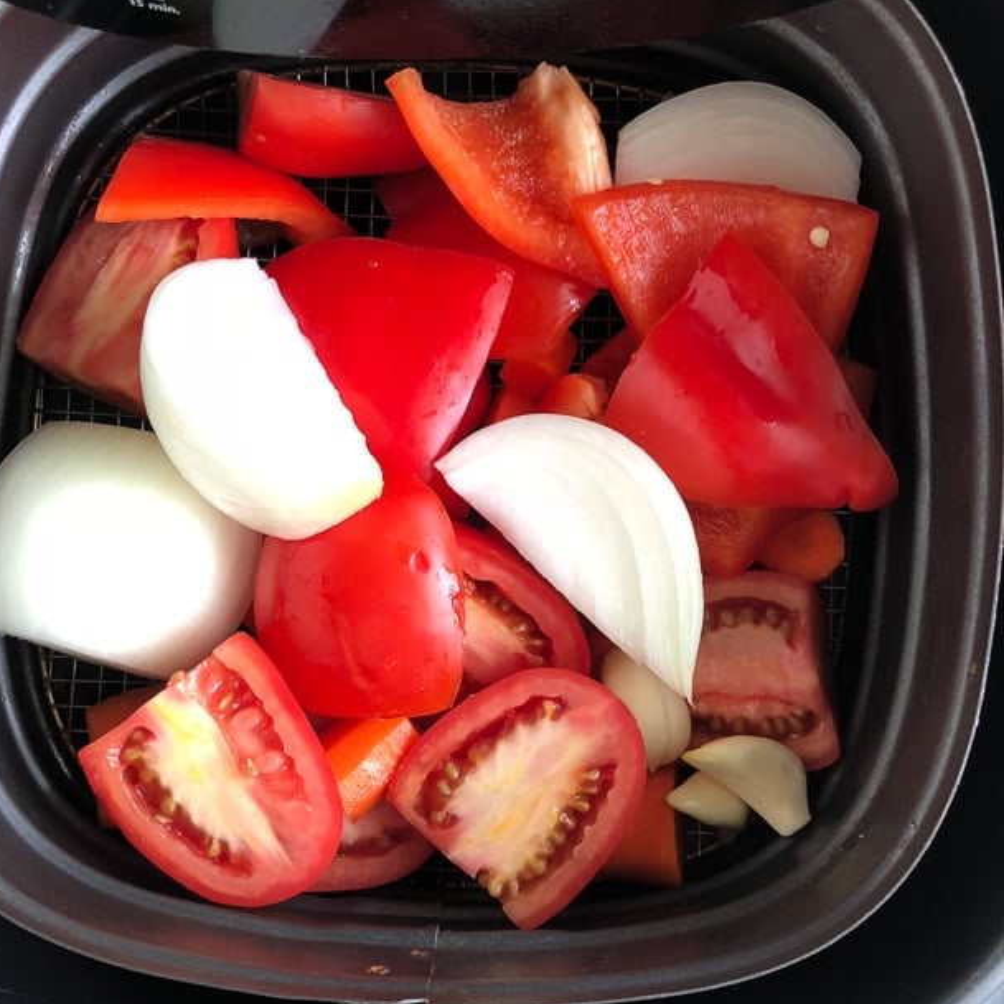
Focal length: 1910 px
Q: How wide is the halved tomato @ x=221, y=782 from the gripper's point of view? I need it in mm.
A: 47
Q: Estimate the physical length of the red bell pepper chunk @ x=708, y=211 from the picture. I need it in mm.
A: 66
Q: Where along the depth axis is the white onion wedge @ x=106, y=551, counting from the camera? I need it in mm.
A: 425
